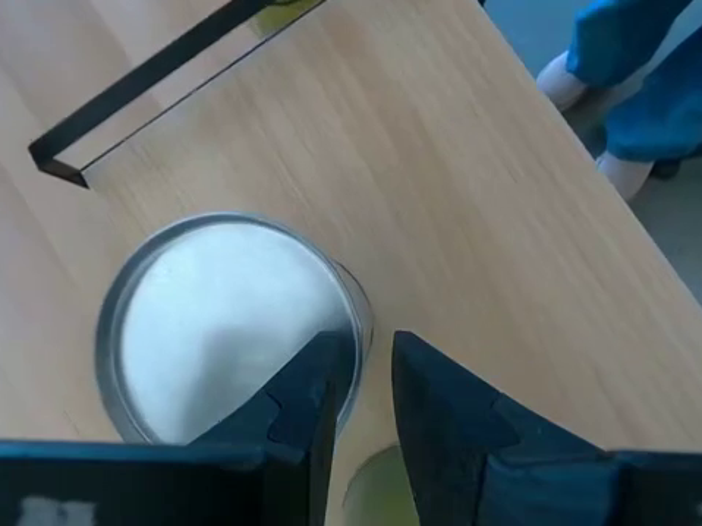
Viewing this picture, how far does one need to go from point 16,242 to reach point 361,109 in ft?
1.093

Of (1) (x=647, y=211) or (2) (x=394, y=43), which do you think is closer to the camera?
(2) (x=394, y=43)

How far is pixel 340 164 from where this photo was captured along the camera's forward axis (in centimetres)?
21.5

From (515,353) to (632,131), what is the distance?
3.268ft

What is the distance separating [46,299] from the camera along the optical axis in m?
0.372

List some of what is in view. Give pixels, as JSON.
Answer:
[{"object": "can", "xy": [229, 323]}]

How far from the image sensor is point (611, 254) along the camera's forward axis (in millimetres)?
203

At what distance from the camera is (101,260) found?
0.372 m

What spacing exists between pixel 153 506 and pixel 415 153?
195 millimetres

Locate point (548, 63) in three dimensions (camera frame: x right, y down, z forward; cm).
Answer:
(47.8, -48.4, 118.7)

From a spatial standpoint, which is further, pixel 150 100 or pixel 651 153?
pixel 651 153

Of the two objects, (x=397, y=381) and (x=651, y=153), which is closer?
(x=397, y=381)

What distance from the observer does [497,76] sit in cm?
21.3

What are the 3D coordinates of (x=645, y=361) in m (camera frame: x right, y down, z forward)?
(0.118, 0.040, 0.198)

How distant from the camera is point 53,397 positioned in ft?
1.198

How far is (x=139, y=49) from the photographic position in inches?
15.15

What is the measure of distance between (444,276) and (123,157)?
16.1 centimetres

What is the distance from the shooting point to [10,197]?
382 millimetres
